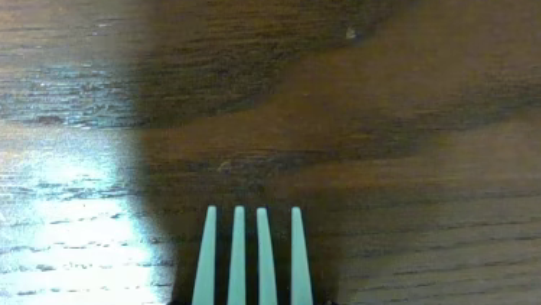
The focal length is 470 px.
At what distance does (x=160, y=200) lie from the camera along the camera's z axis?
0.085 meters

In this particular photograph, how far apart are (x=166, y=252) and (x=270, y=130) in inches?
1.24

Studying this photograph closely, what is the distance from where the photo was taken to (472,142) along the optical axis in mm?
83

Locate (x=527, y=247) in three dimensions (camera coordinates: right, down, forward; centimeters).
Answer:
(4.9, 1.8, 9.1)

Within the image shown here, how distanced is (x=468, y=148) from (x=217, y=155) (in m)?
0.044

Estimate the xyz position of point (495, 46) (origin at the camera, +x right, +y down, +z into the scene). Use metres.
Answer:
(0.036, -0.017, 0.077)

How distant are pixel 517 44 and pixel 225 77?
47mm

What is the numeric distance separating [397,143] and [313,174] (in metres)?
0.015

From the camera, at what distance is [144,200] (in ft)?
0.279

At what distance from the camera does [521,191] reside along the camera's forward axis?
0.283 ft

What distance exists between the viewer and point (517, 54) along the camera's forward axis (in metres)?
0.078

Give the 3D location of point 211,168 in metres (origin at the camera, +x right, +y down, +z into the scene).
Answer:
(-0.011, 0.003, 0.083)

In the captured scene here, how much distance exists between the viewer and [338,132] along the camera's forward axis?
81 millimetres

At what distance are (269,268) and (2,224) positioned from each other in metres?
0.052

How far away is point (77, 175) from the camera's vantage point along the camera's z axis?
83 mm

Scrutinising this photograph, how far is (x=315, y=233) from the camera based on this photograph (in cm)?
8.8

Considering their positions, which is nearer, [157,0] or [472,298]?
[157,0]

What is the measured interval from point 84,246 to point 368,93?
6.0 cm

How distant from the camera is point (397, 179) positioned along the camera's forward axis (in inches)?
3.34
